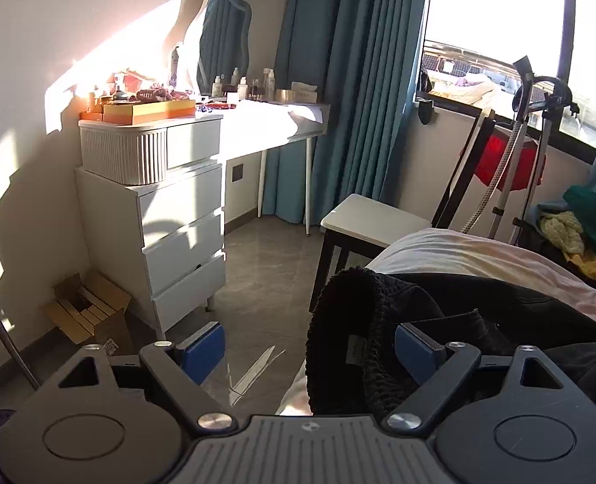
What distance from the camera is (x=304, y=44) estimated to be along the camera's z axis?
68.53 inches

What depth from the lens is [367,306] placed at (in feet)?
1.060

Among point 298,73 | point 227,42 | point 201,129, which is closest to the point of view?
point 201,129

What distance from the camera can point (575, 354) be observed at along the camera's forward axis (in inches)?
11.68

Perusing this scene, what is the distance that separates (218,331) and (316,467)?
95 millimetres

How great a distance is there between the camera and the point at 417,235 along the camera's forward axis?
681 mm

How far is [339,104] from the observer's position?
1.788 m

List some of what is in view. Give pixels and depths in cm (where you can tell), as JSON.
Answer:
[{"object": "waistband", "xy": [350, 338], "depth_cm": 32.3}, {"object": "white stool", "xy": [372, 217], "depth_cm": 131.6}, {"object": "cardboard box", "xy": [91, 312], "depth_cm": 95.4}, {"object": "garment steamer", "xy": [513, 164]}]

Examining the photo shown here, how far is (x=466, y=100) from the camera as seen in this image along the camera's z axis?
1.601 meters

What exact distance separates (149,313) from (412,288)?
36.53 inches

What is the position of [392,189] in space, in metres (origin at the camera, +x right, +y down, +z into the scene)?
(0.560, -0.313, 1.848)

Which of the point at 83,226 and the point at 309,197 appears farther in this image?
the point at 309,197

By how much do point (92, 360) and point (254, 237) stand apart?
1.936 metres

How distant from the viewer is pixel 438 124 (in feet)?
5.328

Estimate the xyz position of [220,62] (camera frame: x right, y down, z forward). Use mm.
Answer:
(-398, -904, 1422)

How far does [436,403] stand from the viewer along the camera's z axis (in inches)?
2.52

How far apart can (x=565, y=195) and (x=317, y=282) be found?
1.330m
